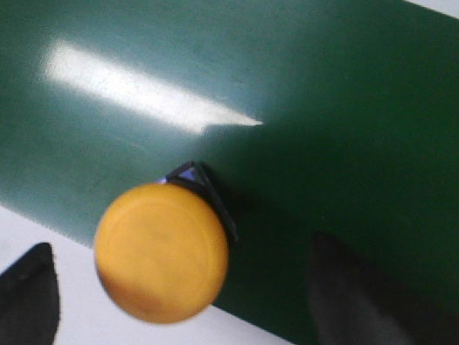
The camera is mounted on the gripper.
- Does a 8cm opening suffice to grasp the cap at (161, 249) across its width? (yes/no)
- Yes.
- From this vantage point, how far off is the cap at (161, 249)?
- 10.7cm.
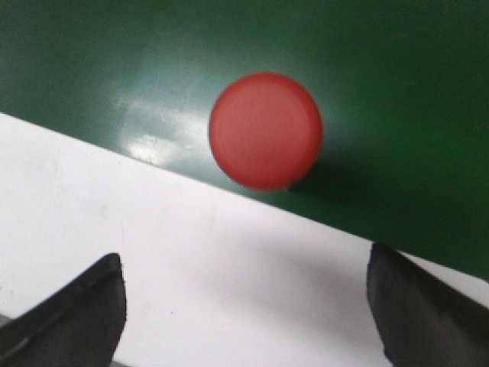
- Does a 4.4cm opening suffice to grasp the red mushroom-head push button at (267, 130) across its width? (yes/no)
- Yes.
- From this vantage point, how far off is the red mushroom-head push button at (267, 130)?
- 8.7cm.
